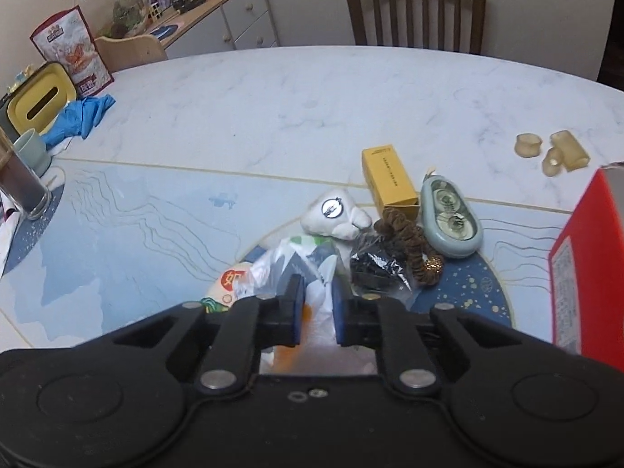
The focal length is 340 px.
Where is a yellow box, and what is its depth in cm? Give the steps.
Location: (389, 179)
Edges: (371, 192), (408, 177)
Size in the image = √((408 - 371)² + (192 - 177)²) = 40 px
Physical size ≈ 3.5 cm
Distance = focal length × physical size / size in the image = 340 × 3.5 / 40 = 29.8 cm
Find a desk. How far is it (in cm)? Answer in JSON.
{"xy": [281, 102], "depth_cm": 45.8}
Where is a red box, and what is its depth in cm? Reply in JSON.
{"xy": [599, 270], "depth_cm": 15.2}
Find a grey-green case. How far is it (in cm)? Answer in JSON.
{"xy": [451, 222], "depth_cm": 26.5}
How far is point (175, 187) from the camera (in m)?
0.386
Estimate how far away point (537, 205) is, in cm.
28.2
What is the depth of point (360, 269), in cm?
24.4
